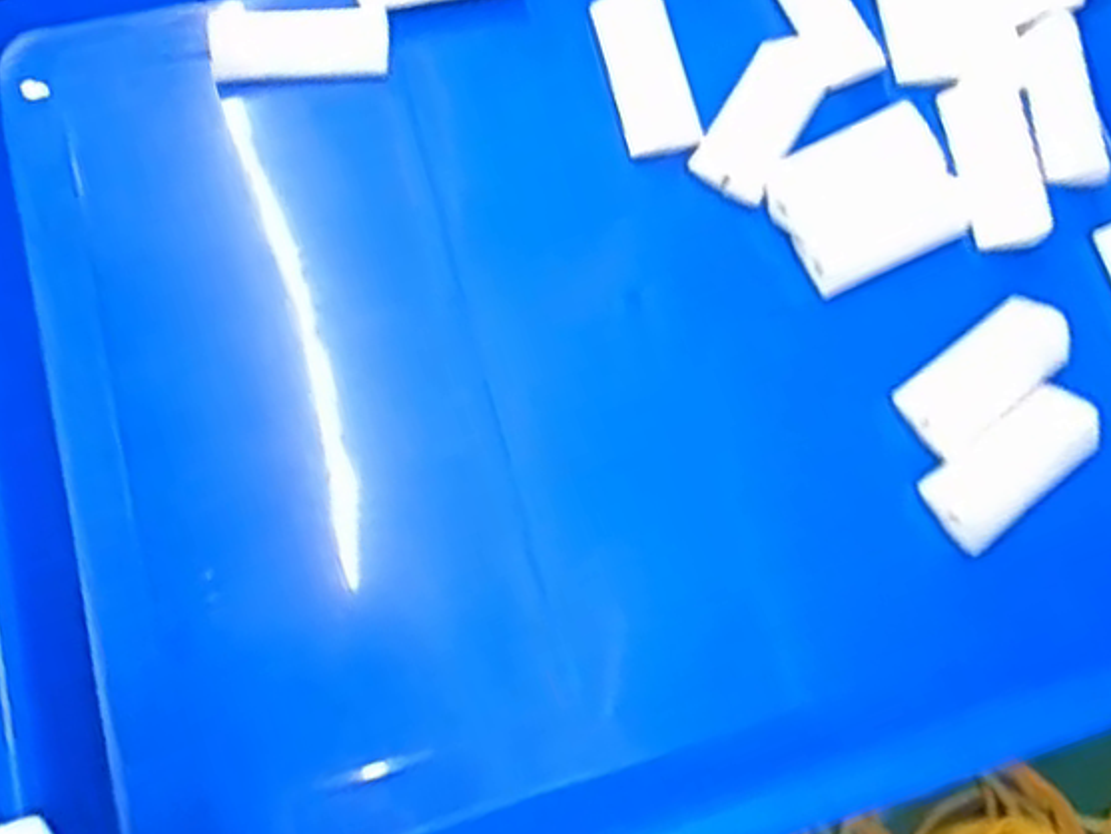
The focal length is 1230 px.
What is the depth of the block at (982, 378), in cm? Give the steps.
Edge pixels: (913, 431), (1062, 313)
Real span ≈ 4.8 cm
Apparent span = sqrt((1062 - 913)^2 + (431 - 313)^2) = 190 px
Depth = focal length * real span / apparent span = 1230 * 4.8 / 190 = 31.1 cm
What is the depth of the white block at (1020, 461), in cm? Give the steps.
Edge pixels: (940, 526), (1094, 406)
Real span ≈ 4.9 cm
Apparent span = sqrt((1094 - 940)^2 + (526 - 406)^2) = 195 px
Depth = focal length * real span / apparent span = 1230 * 4.9 / 195 = 30.9 cm
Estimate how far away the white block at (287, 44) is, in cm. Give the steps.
Edge pixels: (207, 45), (389, 36)
Real span ≈ 4.8 cm
Apparent span = sqrt((389 - 207)^2 + (45 - 36)^2) = 182 px
Depth = focal length * real span / apparent span = 1230 * 4.8 / 182 = 32.4 cm
